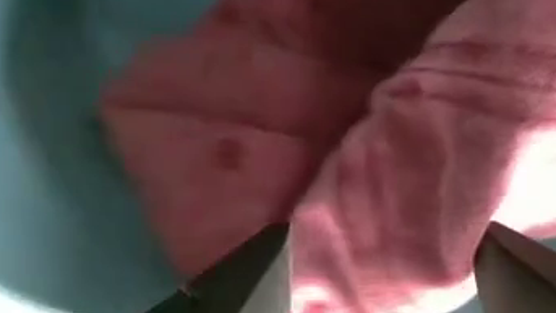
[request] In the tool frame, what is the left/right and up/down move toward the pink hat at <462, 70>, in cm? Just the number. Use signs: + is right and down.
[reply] [+1.4, -3.4]
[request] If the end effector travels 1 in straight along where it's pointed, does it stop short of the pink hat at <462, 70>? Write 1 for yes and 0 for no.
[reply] 0
